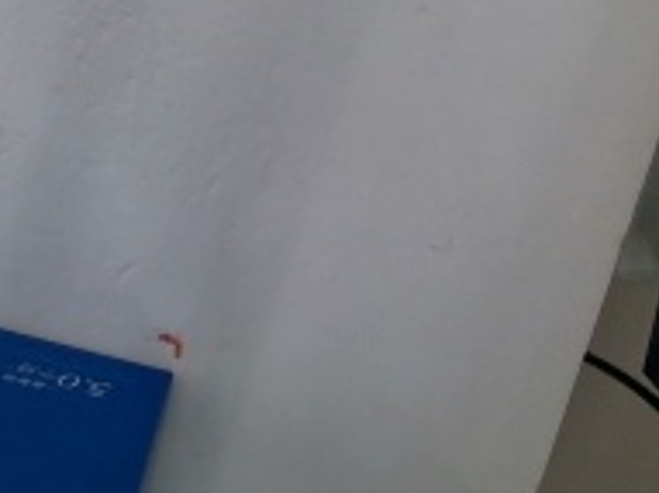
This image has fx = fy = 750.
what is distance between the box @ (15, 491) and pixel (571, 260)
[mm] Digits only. 196
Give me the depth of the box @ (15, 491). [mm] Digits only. 184
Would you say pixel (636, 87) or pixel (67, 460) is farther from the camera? pixel (636, 87)
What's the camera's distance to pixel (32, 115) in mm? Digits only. 247
